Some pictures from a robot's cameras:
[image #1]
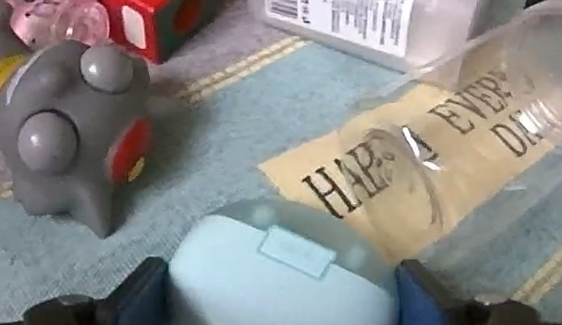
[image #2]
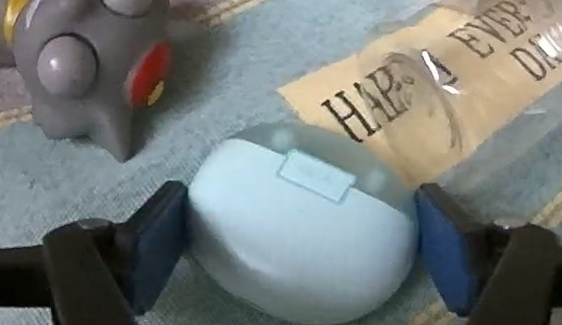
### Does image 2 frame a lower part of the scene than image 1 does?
yes

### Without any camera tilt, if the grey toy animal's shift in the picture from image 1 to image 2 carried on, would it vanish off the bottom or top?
top

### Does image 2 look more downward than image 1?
yes

